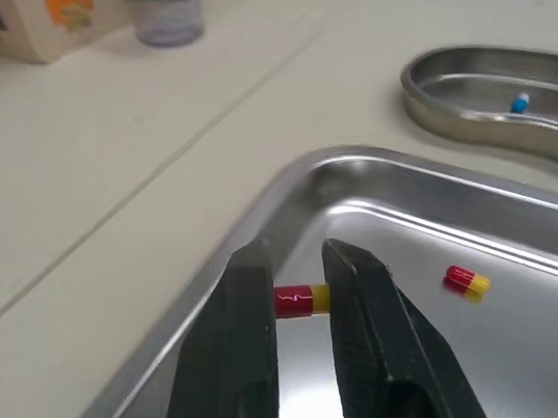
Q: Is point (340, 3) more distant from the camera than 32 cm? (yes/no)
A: yes
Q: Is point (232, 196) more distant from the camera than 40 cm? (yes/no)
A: no
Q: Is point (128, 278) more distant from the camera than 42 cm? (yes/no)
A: no
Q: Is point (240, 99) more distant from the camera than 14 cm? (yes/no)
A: yes
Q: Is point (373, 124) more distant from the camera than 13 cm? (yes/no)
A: yes
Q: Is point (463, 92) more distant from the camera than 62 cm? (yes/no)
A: no
